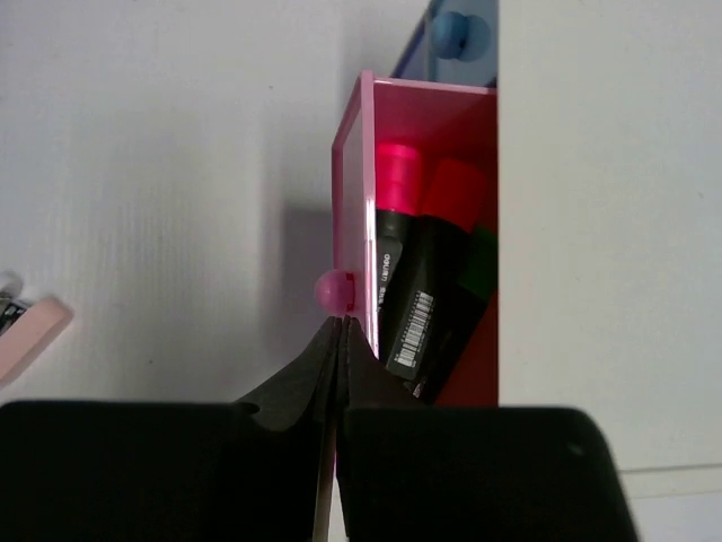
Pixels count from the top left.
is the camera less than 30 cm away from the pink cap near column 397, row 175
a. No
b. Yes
b.
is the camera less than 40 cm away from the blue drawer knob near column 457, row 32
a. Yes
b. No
a.
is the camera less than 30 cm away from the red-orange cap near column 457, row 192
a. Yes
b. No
a.
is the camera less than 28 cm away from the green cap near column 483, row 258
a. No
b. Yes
b.
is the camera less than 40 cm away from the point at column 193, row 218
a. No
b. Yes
b.
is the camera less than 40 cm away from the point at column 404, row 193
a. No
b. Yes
b.
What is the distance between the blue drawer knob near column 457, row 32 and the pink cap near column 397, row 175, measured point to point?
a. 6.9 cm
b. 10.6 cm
a.
